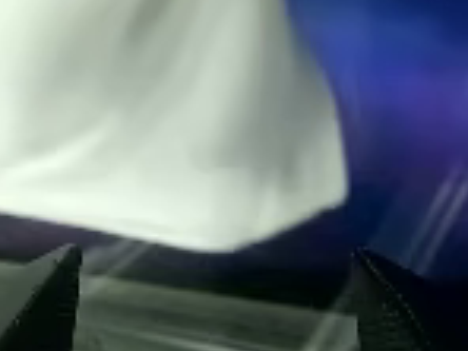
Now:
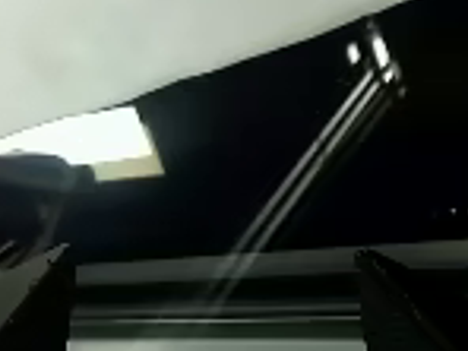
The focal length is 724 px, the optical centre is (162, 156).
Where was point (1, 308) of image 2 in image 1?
on the gripper
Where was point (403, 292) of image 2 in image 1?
on the gripper
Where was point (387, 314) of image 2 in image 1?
on the gripper
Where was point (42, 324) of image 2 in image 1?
on the gripper
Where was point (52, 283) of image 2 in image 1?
on the gripper
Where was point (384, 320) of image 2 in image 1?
on the gripper
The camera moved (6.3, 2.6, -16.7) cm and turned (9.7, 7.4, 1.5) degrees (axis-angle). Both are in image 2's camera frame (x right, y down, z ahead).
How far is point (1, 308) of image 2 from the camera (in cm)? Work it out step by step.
Same point in image 1: it moves with the camera, so can't triangulate
Depth by eye: about 12.9 cm
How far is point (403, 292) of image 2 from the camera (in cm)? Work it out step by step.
Same point in image 1: it moves with the camera, so can't triangulate
Depth by eye: about 13.9 cm
